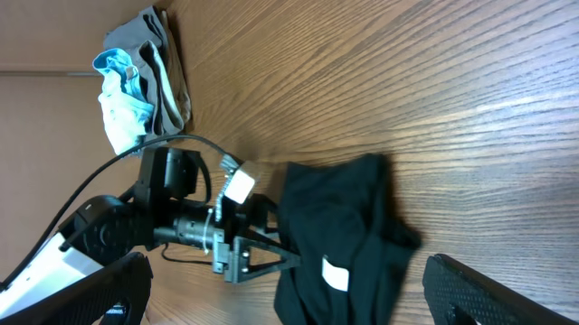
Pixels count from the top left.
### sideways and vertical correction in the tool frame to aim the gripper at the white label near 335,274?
5.6 cm right / 19.5 cm down

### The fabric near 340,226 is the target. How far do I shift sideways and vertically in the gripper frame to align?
6.1 cm right / 13.8 cm down

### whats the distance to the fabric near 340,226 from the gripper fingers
Approx. 25.6 cm

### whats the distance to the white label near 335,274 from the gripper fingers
Approx. 27.6 cm

